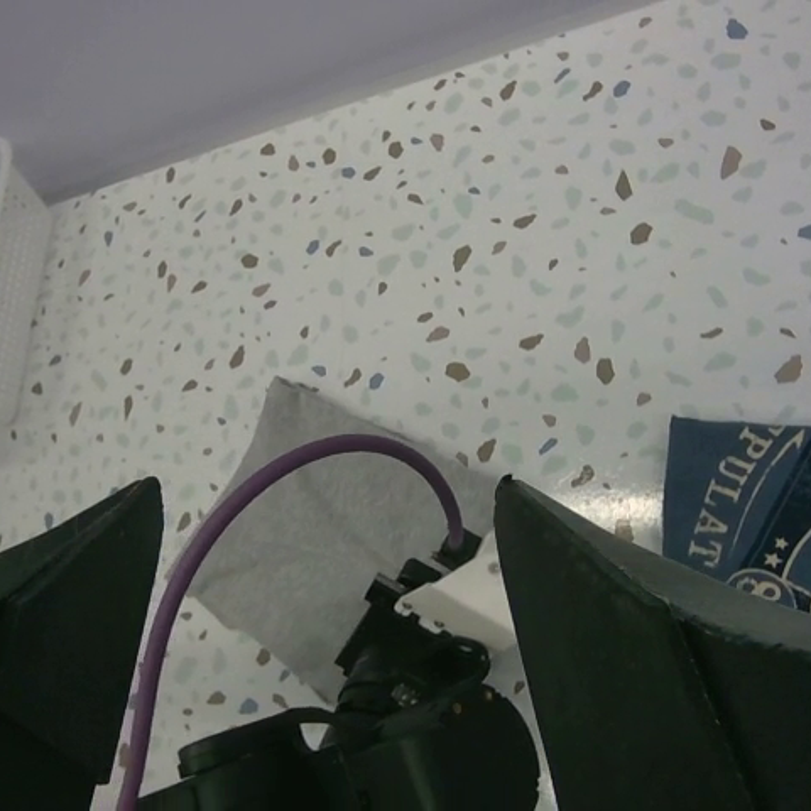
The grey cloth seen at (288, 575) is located 43cm from the end effector's fingertips.
